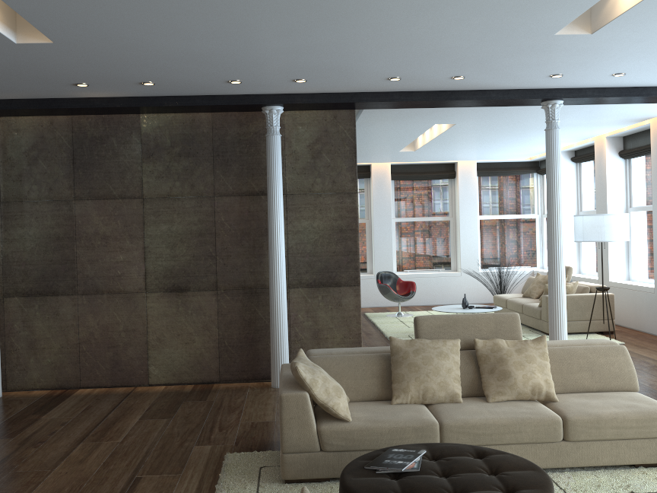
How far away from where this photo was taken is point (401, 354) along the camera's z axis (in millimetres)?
4768

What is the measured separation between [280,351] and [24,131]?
3.55 metres

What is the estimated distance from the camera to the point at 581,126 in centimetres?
967

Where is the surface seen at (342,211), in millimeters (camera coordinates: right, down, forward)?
(151, -373, 7266)

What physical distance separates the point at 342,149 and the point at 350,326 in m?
1.91

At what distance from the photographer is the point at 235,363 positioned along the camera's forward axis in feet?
23.7

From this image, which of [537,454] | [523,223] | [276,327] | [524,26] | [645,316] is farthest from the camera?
[523,223]

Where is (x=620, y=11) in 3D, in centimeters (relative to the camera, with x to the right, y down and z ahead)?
(198, -159, 457)

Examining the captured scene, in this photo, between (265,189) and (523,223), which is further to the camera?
(523,223)

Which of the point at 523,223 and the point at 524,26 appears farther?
the point at 523,223

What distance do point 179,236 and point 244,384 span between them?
171 cm

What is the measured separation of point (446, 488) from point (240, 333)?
4293 mm

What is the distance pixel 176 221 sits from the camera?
7.16 m

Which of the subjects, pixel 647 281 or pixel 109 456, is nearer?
pixel 109 456

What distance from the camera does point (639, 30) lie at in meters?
4.95

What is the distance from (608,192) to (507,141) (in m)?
1.80

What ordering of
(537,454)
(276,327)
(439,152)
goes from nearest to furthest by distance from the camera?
(537,454) → (276,327) → (439,152)

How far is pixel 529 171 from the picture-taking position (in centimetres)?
1448

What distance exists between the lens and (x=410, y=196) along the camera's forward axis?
47.6 ft

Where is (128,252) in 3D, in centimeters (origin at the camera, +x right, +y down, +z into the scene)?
(-213, 7, 714)

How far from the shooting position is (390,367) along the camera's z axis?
190 inches

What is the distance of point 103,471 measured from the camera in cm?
459

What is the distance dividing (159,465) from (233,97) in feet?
12.0
